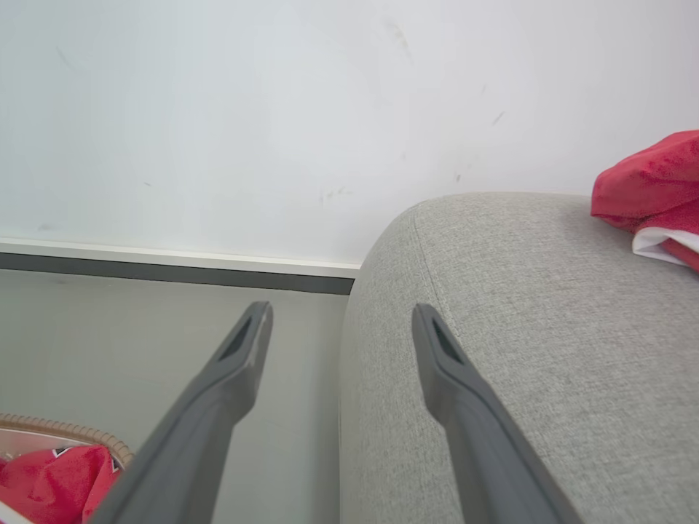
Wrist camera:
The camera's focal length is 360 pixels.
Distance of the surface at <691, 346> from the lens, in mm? 160 mm, roughly.
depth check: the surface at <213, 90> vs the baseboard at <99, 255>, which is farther The baseboard at <99, 255> lies farther out.
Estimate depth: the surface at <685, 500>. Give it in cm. I'd estimate 11.1 cm.
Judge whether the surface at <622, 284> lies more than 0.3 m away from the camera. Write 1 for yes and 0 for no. 0
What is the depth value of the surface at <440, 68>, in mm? 478 mm, roughly.
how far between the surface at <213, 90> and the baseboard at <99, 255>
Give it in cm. Roughly 36.8 cm.
